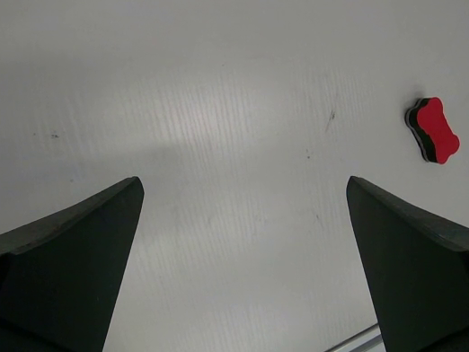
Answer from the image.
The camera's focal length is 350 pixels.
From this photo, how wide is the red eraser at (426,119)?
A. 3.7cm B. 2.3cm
A
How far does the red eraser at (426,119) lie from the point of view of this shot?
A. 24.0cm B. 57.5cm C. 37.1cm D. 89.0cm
C
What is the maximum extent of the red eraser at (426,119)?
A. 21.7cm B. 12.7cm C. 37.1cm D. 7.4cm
D
